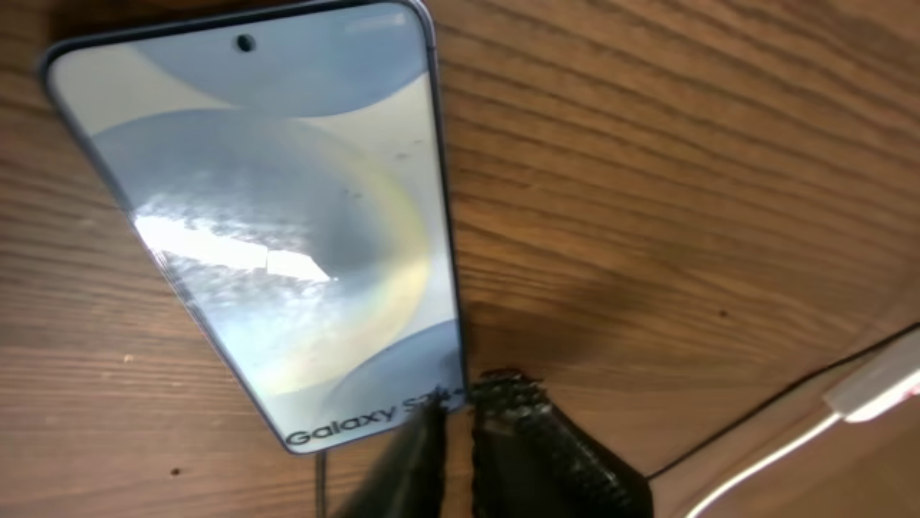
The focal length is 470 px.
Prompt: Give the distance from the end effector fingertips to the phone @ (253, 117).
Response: 0.078 meters

